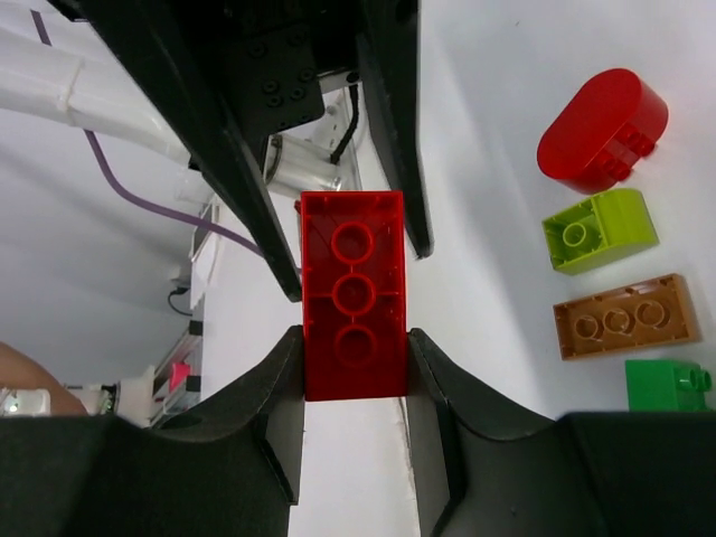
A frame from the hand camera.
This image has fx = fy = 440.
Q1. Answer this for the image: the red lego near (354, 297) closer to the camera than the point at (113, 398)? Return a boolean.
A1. true

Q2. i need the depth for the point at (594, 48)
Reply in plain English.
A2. Maybe 27.2 cm.

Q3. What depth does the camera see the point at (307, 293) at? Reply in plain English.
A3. It's about 13.3 cm away.

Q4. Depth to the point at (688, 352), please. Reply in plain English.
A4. Around 20.1 cm.

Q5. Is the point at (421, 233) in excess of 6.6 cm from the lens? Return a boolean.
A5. true

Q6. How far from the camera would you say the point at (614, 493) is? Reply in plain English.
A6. Around 3.3 cm.

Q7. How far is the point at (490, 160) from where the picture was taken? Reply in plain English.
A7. Roughly 32.5 cm.

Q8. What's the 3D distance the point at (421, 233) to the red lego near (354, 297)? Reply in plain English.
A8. Around 4.2 cm, point to point.

